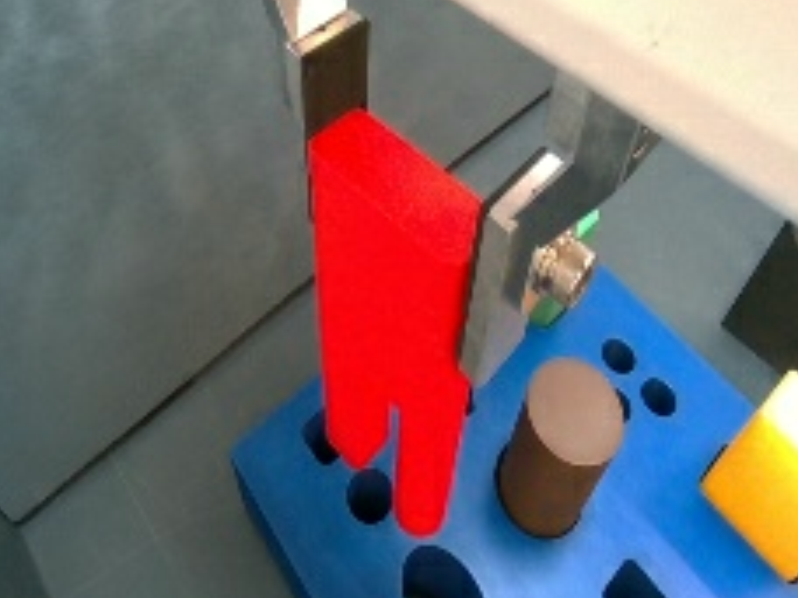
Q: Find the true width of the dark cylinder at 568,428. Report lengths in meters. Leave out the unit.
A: 0.037
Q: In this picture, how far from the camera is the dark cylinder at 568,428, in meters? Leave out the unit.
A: 0.222
